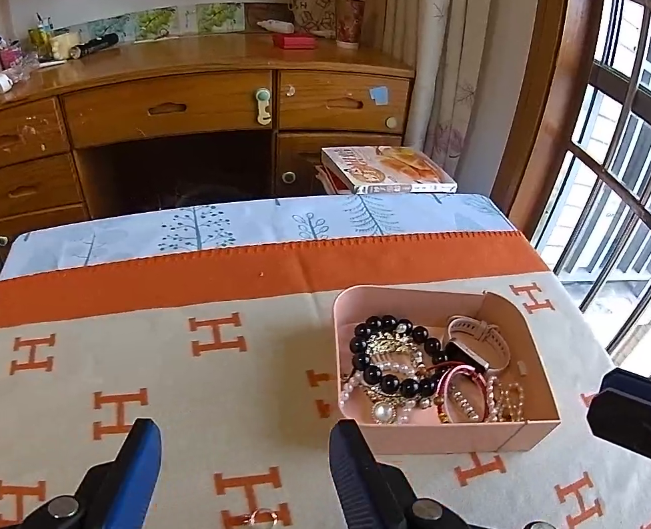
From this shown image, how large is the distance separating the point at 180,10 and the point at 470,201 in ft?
3.75

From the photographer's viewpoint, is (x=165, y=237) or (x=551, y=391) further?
(x=165, y=237)

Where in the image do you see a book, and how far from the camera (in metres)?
(389, 168), 0.830 metres

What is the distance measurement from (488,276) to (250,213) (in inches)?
11.32

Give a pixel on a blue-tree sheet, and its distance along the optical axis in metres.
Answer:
[243,225], 0.465 metres

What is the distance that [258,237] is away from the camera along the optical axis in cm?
44.8

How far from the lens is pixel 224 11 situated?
1164 millimetres

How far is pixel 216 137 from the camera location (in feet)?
3.38

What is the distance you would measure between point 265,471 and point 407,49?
100.9 cm

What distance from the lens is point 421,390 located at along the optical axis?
296 millimetres

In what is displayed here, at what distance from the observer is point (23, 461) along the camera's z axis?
21.8 centimetres

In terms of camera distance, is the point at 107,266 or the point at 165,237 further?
the point at 165,237

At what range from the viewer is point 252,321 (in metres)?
0.35

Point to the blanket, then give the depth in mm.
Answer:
(176, 381), 298 mm

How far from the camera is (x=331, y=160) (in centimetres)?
83.2

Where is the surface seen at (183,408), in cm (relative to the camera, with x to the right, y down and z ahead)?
(-10.5, 10.8, 28.1)

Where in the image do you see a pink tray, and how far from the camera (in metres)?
(536, 435), 0.270 metres

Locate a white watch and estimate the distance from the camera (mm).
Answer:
[483, 335], 363 mm

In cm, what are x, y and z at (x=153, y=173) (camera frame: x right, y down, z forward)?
(-51.1, -29.4, 115.7)

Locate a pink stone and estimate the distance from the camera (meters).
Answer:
[261,518], 0.228 meters

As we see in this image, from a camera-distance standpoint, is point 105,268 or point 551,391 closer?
point 551,391

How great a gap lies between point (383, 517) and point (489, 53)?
3.411ft

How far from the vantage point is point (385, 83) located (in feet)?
3.06
